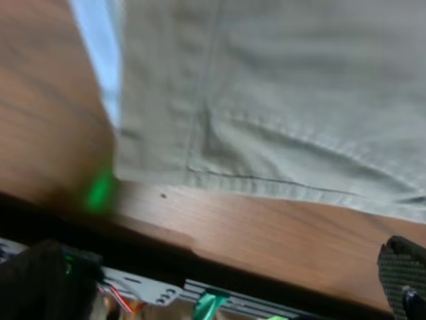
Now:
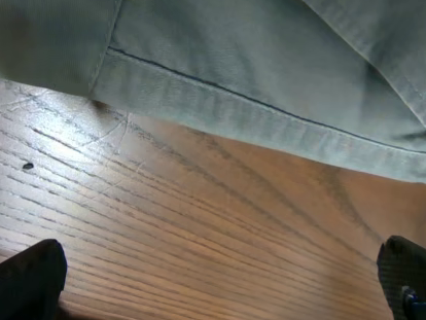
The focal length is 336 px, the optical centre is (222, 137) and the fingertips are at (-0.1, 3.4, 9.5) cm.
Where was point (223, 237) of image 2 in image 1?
[285, 234]
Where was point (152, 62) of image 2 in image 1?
[211, 173]
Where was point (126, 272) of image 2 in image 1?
[224, 242]
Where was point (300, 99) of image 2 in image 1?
[315, 179]
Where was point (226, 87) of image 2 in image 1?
[259, 177]
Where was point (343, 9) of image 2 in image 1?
[329, 141]
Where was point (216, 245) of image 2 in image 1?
[281, 237]
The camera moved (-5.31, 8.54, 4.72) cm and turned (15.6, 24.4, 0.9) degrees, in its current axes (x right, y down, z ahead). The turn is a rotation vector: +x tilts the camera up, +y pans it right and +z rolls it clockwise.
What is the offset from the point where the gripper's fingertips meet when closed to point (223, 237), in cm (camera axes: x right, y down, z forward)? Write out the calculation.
In image 1: (285, 234)
Lens distortion: small
With the camera's turn undone = (285, 234) rotated by (-15.6, -24.4, -0.9) degrees = (140, 348)
Disparity in y = 348 - 237 = 111 px
Pixels from centre = 348 - 137 = 211 px
Depth = (focal length × move down - pixels from centre × move ahead) / disparity = (336 × 8.54 - 211 × 4.72) / 111 = (2869.44 - 995.92) / 111 = 1873.52 / 111 = 16.9 cm
Right of the camera = (x - centre x) × depth / focal length = (223 - 222) × 16.9 / 336 = 0.1 cm
Down from the camera = (y - centre y) × depth / focal length = (237 - 137) × 16.9 / 336 = 5.0 cm
From the fingertips = (right, down, depth) - fingertips = (0.1, 5.0, 16.9) - (-0.1, 3.4, 9.5) = (0.2, 1.6, 7.4) cm
If I closed now, would that point be between the fingertips? no
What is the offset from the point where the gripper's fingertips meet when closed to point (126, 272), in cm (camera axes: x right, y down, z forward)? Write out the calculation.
In image 1: (224, 242)
Lens distortion: small
With the camera's turn undone = (224, 242) rotated by (-15.6, -24.4, -0.9) degrees = (63, 375)
Disparity in y = 375 - 272 = 103 px
Pixels from centre = 375 - 137 = 238 px
Depth = (focal length × move down - pixels from centre × move ahead) / disparity = (336 × 8.54 - 238 × 4.72) / 103 = (2869.44 - 1123.36) / 103 = 1746.08 / 103 = 17.0 cm
Right of the camera = (x - centre x) × depth / focal length = (126 - 222) × 17.0 / 336 = -4.9 cm
Down from the camera = (y - centre y) × depth / focal length = (272 - 137) × 17.0 / 336 = 6.8 cm
From the fingertips = (right, down, depth) - fingertips = (-4.9, 6.8, 17.0) - (-0.1, 3.4, 9.5) = (-4.8, 3.4, 7.5) cm
If I closed now, would that point be between the fingertips? no
